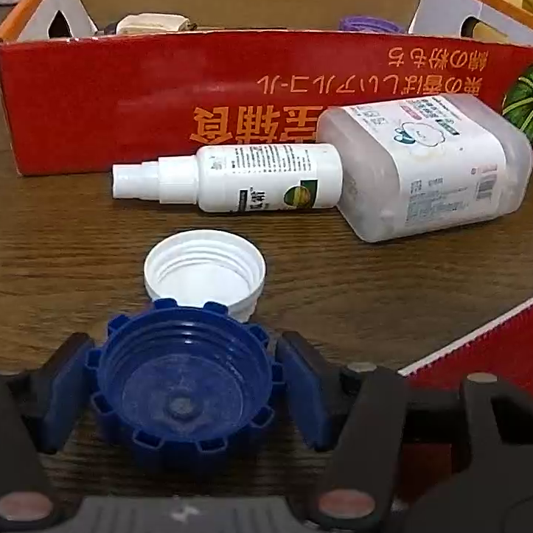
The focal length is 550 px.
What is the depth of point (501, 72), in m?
0.244
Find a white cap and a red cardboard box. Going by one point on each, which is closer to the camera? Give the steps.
White cap: pixel (206, 273), depth ≈ 18.2 cm
Red cardboard box: pixel (264, 102), depth ≈ 24.5 cm
Compare the depths: 18.2 < 24.5
Answer: white cap
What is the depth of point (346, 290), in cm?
19.5
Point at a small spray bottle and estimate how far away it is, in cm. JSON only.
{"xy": [240, 179], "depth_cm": 21.8}
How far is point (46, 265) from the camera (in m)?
0.209
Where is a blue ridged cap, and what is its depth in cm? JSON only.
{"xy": [182, 398], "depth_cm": 13.8}
